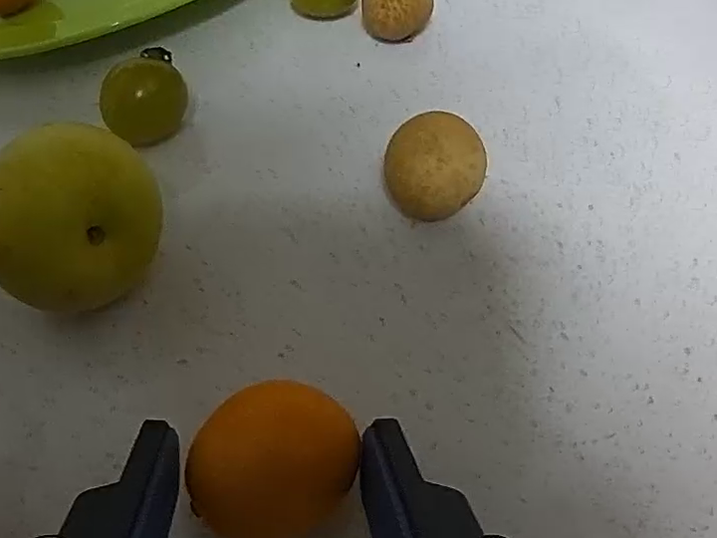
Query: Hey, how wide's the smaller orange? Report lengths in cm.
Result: 3.5 cm
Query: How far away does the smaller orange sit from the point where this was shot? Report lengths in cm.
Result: 10.9 cm
